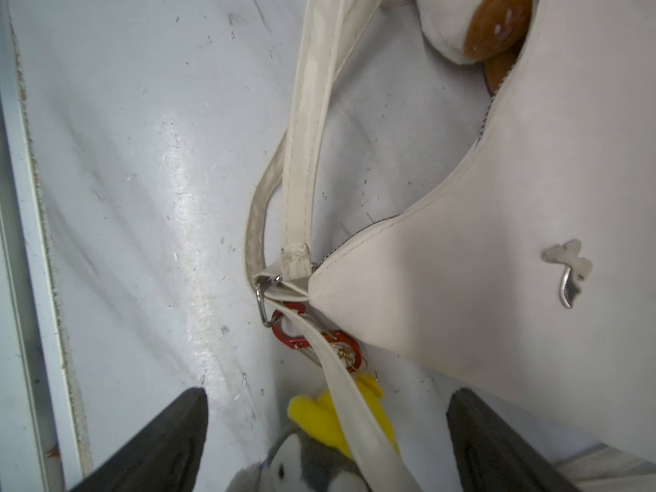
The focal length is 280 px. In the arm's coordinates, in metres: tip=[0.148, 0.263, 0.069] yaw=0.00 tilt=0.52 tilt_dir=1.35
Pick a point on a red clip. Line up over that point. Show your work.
Red clip: at (287, 333)
Spot straight below the gripper: (317, 352)
Gap right in the picture ~ -0.017 m
Gap up in the picture ~ 0.010 m
Picture right, in the arm's axes = (cos(yaw), sin(yaw)) = (cos(0.00), sin(0.00)) = (1.000, 0.000)
Picture up, in the arm's axes = (-sin(yaw), cos(yaw)) = (0.000, 1.000)
Move = gap right * picture right + gap up * picture up = -0.017 * (1.000, 0.000) + 0.010 * (0.000, 1.000) = (-0.017, 0.010) m
Target = tip + move = (0.148, 0.263) + (-0.017, 0.010) = (0.131, 0.273) m
Distance to move = sqrt((-0.017)**2 + 0.010**2) = 0.01972 m
Lined up before moving (within 0.02 m)? 0.01972 < 0.02, so yes
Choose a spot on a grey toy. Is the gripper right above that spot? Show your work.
Grey toy: at (307, 468)
Spot straight below the gripper: (317, 352)
Gap right in the picture ~ -0.008 m
Gap up in the picture ~ -0.024 m
Picture right, in the arm's axes = (cos(yaw), sin(yaw)) = (cos(0.00), sin(0.00)) = (1.000, 0.000)
Picture up, in the arm's axes = (-sin(yaw), cos(yaw)) = (0.000, 1.000)
Move = gap right * picture right + gap up * picture up = -0.008 * (1.000, 0.000) + (-0.024) * (0.000, 1.000) = (-0.008, -0.024) m
Target = tip + move = (0.148, 0.263) + (-0.008, -0.024) = (0.140, 0.239) m
Distance to move = sqrt((-0.008)**2 + (-0.024)**2) = 0.025 m
Lined up (within 0.02 m)? 0.025 >= 0.02, so no
